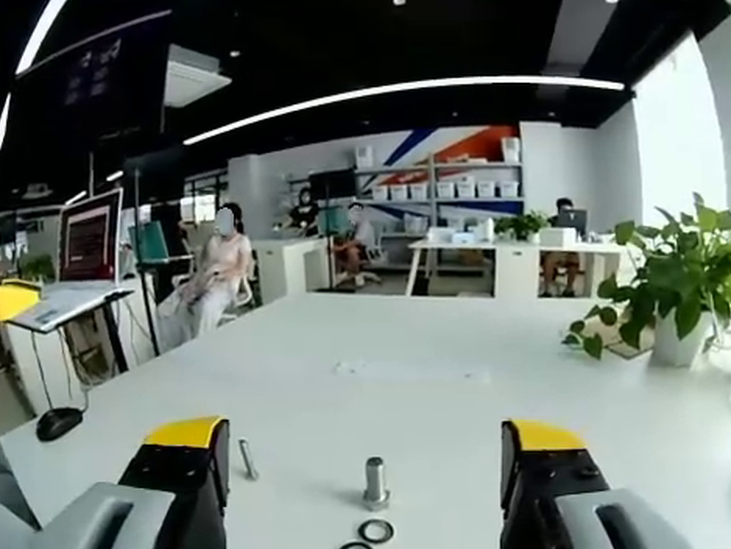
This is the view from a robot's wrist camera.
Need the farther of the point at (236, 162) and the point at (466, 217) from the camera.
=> point at (236, 162)
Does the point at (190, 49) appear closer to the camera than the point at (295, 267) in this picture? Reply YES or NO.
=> YES
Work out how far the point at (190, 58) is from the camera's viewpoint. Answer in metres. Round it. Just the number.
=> 2.2
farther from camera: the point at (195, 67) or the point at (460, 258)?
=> point at (460, 258)
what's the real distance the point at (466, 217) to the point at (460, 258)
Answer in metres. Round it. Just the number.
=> 0.7
